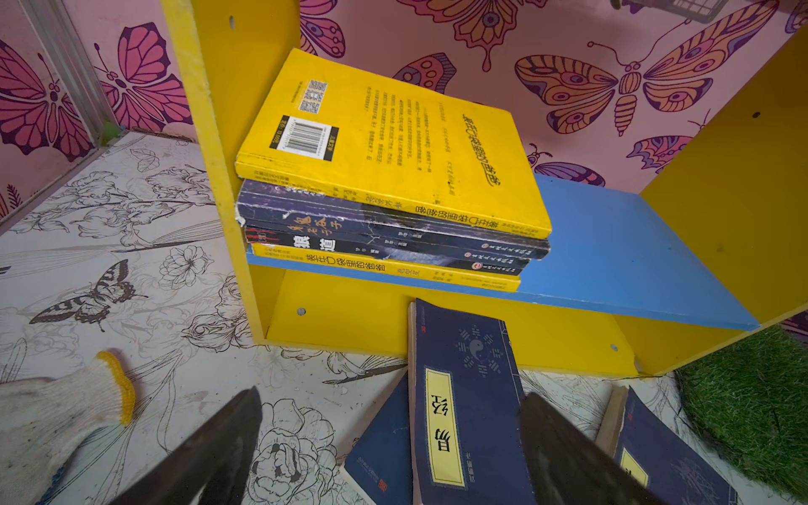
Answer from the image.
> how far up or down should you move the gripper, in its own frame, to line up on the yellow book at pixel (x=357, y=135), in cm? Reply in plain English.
The up/down move of the end effector in its own frame that lines it up with the yellow book at pixel (x=357, y=135) is 6.4 cm up.
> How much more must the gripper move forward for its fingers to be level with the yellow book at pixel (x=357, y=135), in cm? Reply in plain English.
Along where the gripper points, the separation between its tips and the yellow book at pixel (x=357, y=135) is 14.7 cm.
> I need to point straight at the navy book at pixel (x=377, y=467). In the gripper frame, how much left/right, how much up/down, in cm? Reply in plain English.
To line the gripper up with the navy book at pixel (x=377, y=467) in its own frame, it should move 1.2 cm to the left and 18.1 cm down.
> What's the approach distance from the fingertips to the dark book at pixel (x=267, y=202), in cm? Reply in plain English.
Measured along the approach axis, the fingertips are short of the dark book at pixel (x=267, y=202) by 9.5 cm.
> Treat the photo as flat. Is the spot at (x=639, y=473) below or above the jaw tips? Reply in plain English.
The spot at (x=639, y=473) appears below the jaw tips in the photo.
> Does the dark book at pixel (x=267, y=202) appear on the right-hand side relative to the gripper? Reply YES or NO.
NO.
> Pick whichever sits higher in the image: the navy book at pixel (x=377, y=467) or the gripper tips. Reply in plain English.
In the image, the gripper tips appear higher than the navy book at pixel (x=377, y=467).
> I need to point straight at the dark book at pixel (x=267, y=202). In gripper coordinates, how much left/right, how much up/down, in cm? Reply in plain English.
To line the gripper up with the dark book at pixel (x=267, y=202) in its own frame, it should move 7.1 cm to the left and 3.5 cm up.
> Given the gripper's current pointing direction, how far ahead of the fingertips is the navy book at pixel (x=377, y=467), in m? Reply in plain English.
Along the gripper's pointing direction, the navy book at pixel (x=377, y=467) lies ahead of the fingertips by 0.075 m.
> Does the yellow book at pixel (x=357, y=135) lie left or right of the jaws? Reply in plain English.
The yellow book at pixel (x=357, y=135) is positioned to the gripper's left.
